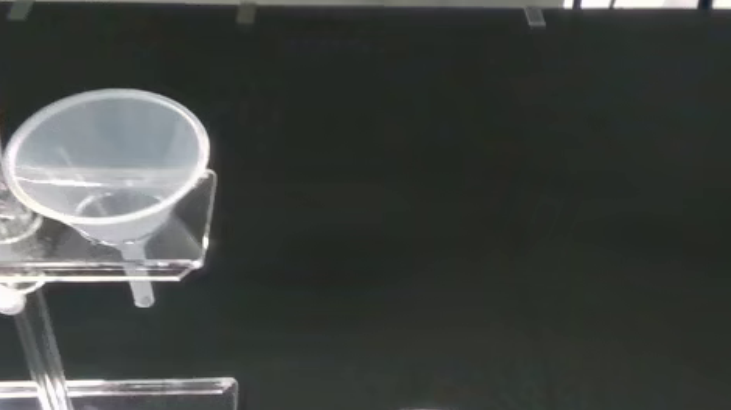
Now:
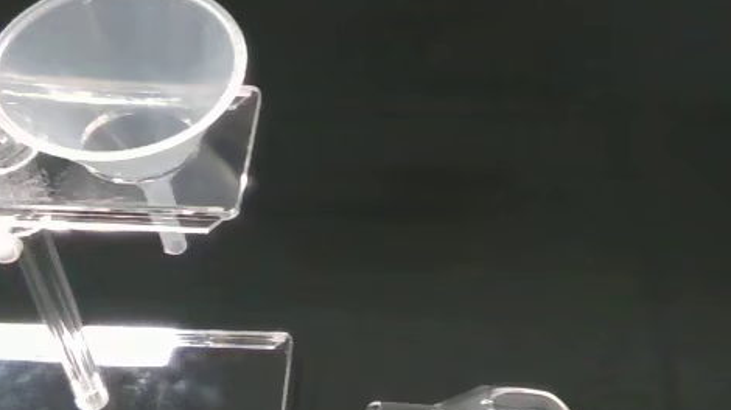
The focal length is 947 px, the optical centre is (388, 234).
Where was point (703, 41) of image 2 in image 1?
[576, 131]
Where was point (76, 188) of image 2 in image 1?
[70, 251]
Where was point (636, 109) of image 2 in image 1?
[522, 188]
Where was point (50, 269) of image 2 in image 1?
[41, 328]
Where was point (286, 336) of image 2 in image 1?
[233, 381]
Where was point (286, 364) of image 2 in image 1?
[234, 403]
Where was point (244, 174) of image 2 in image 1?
[206, 237]
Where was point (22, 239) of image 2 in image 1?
[25, 295]
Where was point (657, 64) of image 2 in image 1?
[538, 151]
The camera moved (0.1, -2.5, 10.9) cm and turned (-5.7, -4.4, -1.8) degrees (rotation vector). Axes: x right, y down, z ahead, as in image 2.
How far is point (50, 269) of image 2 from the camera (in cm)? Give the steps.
Match in image 1: (41, 328)
Lens distortion: small
Without the rotation = (41, 328) rotated by (5.7, 4.4, 1.8) degrees = (121, 223)
Shift in x = 121 - 50 = 71 px
Pixels from centre = 121 - 388 = -267 px
Depth = (focal length * move right - pixels from centre * move ahead) / shift = (947 * 0.1 - (-267) * 10.9) / 71 = (94.7 - (-2910.3)) / 71 = 3005 / 71 = 42.3 cm
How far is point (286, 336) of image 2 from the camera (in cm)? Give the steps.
Match in image 1: (233, 381)
Lens distortion: small
Without the rotation = (233, 381) rotated by (5.7, 4.4, 1.8) degrees = (305, 281)
Shift in y = 281 - 336 = -55 px
Pixels from centre = 281 - 234 = 47 px
Depth = (focal length * move down - pixels from centre * move ahead) / shift = (947 * (-2.5) - 47 * 10.9) / (-55) = (-2367.5 - 512.3) / (-55) = -2879.8 / (-55) = 52.4 cm
